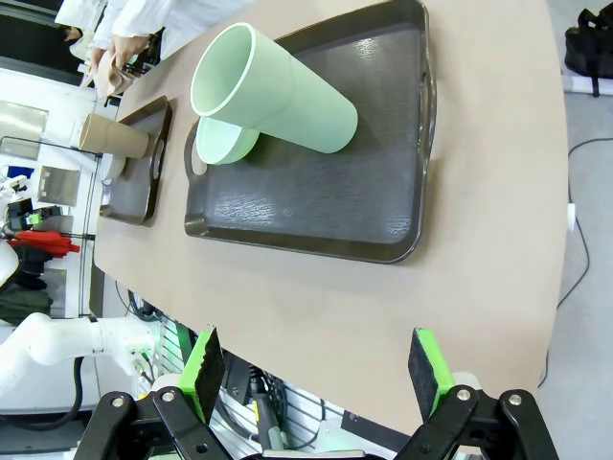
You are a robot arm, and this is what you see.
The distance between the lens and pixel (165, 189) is 651 mm.
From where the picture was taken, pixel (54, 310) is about 3370 mm away.
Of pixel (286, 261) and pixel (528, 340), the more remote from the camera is pixel (286, 261).
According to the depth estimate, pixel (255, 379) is 617 mm from the camera.
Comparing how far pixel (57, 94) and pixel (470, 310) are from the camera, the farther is pixel (57, 94).
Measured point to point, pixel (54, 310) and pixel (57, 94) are 2603 mm apart.
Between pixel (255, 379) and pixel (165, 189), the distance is 412 mm.
